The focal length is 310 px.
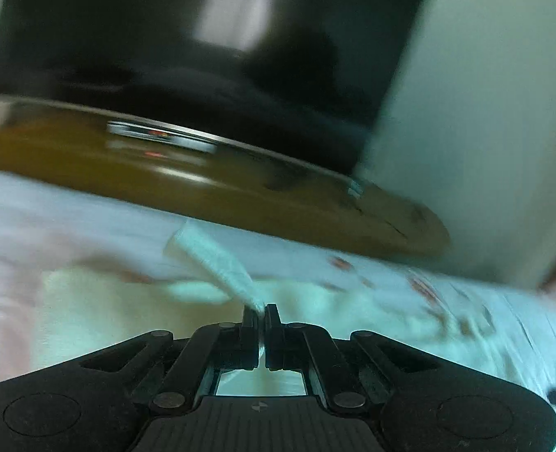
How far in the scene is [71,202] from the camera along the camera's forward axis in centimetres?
28.1

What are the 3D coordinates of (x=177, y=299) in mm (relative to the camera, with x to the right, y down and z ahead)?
(-80, 59, 232)

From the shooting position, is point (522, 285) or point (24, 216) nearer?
point (24, 216)

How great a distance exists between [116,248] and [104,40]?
0.598 meters

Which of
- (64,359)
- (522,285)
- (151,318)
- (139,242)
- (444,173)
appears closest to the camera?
(64,359)

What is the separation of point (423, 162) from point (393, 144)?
0.153 meters

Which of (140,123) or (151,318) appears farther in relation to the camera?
(140,123)

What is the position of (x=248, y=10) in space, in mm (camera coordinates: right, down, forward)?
(-58, -475, 556)

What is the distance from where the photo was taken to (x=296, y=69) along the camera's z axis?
0.638 m

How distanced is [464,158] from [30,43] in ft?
4.885

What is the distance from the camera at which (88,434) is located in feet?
0.132

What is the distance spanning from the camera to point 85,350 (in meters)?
0.162

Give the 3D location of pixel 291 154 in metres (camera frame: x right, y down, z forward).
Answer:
(0.033, -0.175, 0.749)

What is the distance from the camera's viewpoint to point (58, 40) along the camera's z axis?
20.15 inches

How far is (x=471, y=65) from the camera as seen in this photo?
0.854 m

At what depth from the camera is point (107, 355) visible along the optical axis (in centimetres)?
7.1

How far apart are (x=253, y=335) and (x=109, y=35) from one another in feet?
2.477

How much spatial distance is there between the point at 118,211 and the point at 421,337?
0.369m

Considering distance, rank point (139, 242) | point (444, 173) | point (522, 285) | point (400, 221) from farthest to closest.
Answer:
point (522, 285), point (444, 173), point (400, 221), point (139, 242)

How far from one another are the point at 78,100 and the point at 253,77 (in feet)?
1.450

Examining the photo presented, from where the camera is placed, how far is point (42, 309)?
0.548 ft

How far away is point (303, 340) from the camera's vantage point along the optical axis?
9.6cm

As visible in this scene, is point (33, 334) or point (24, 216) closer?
point (33, 334)
